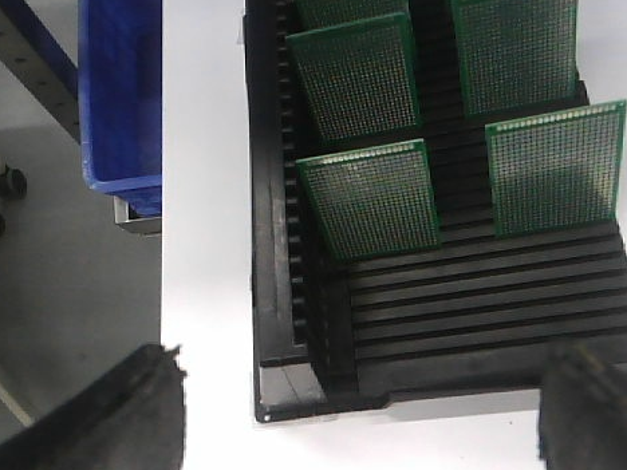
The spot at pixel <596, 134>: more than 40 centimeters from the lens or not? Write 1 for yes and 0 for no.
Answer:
0
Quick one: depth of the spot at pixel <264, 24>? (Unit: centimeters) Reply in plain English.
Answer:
The spot at pixel <264, 24> is at a depth of 33.3 centimeters.
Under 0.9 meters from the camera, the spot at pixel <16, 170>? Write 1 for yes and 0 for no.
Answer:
0
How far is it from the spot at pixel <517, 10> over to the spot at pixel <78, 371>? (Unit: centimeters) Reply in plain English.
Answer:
Straight-line distance, the spot at pixel <517, 10> to the spot at pixel <78, 371>: 107.0 centimeters.
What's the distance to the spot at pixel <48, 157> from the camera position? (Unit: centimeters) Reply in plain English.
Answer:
Seen from the camera, the spot at pixel <48, 157> lies at a depth of 137.1 centimeters.
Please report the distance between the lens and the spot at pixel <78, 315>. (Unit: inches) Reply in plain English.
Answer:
Measured from the camera, the spot at pixel <78, 315> is 48.4 inches away.
